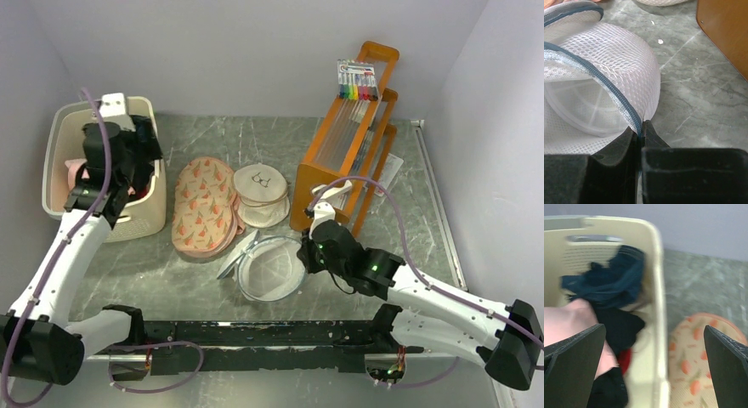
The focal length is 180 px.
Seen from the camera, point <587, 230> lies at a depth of 14.6 in.
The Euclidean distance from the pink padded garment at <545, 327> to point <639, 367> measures 8.2 in.
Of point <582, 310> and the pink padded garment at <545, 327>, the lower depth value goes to the pink padded garment at <545, 327>.
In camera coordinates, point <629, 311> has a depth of 16.7 in.
